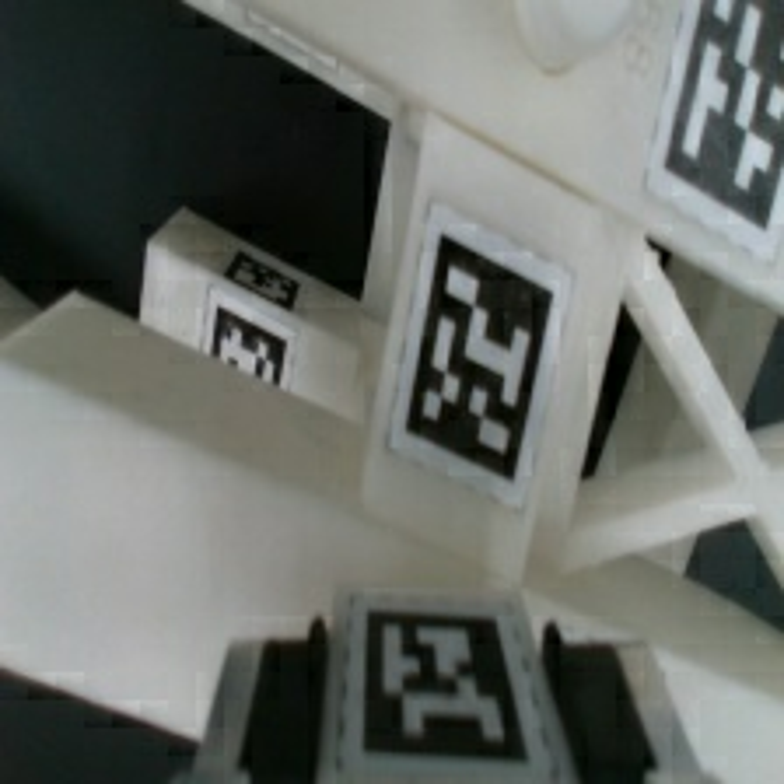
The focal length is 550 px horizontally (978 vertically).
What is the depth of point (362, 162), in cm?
18.3
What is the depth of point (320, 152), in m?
0.18
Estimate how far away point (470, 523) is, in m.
0.10
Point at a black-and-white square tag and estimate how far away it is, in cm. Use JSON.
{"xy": [484, 330], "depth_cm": 9.5}
